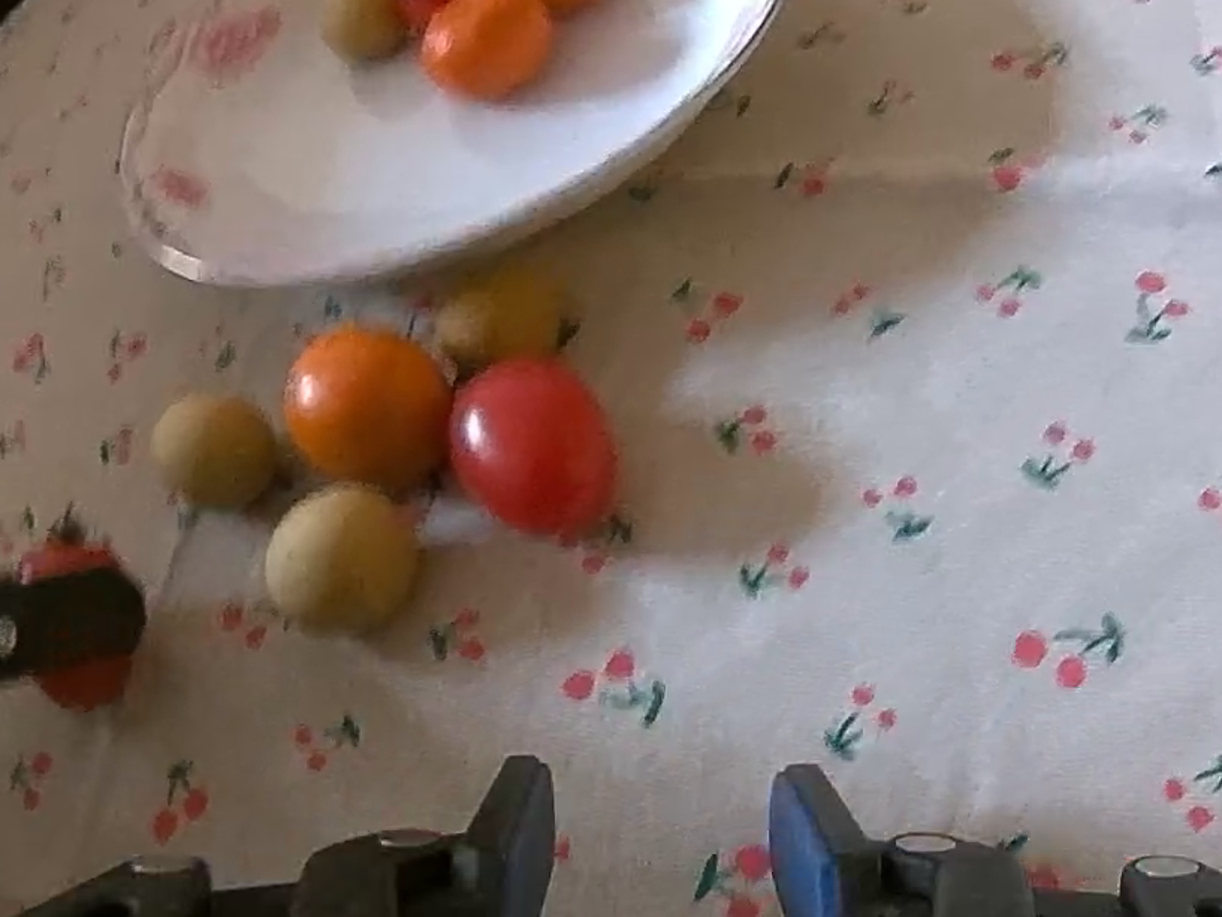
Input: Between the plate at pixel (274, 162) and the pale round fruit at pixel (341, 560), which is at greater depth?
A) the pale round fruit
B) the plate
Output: B) the plate
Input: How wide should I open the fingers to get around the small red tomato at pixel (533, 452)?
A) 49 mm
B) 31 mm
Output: B) 31 mm
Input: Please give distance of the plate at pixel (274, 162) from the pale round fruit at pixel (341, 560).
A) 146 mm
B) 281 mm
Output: A) 146 mm
